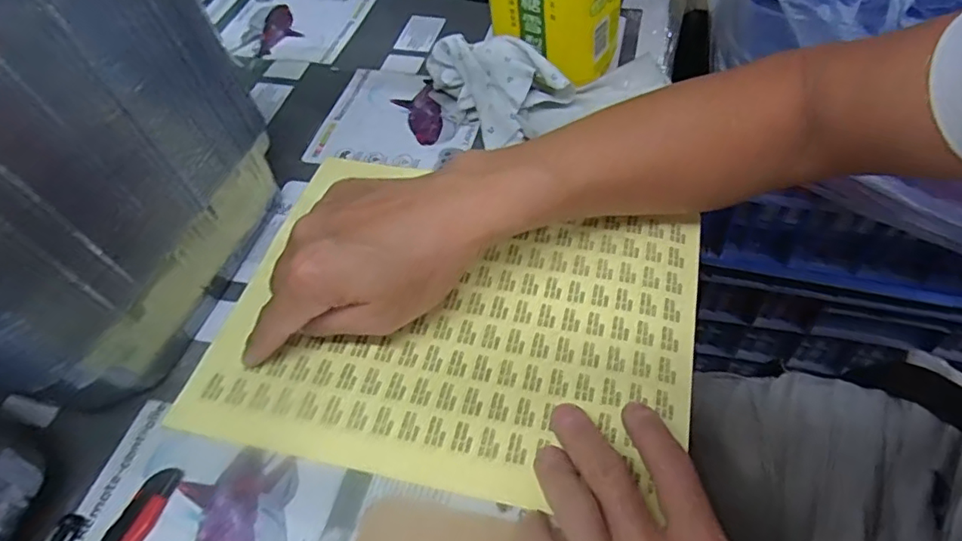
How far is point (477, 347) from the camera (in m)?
0.353
